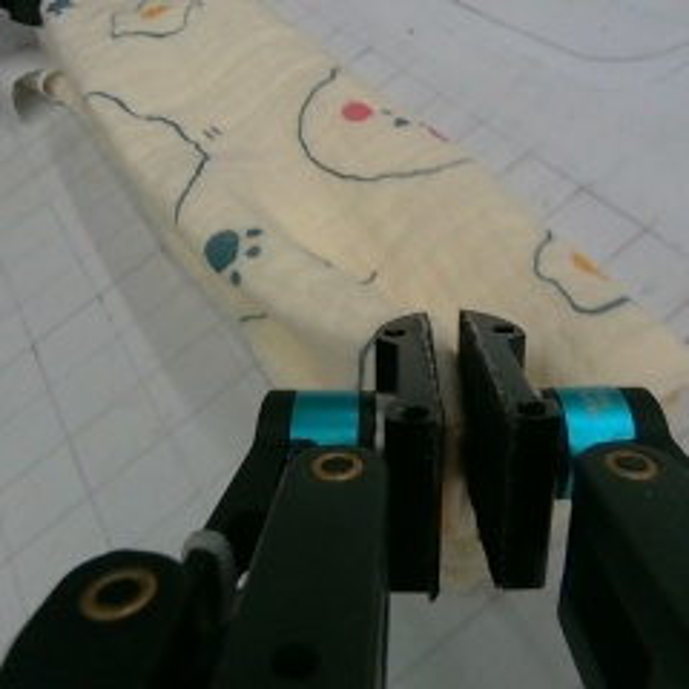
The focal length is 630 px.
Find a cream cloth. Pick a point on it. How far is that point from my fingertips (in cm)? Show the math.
Where the fingertips would meet: pixel (427, 380), depth ≈ 11.2 cm
Cream cloth: pixel (340, 222), depth ≈ 15.3 cm
Ahead = object depth − fingertip depth = 15.3 − 11.2 = 4.1 cm
Right of the fingertips ≈ -1.8 cm
Down from the fingertips ≈ -3.6 cm
Straight-line distance = √(ahead² + right² + down²) = √(4.1² + (-1.8)² + (-3.6)²) = 5.7 cm
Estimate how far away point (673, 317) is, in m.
0.13
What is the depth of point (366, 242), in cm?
14.8
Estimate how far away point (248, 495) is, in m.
0.07
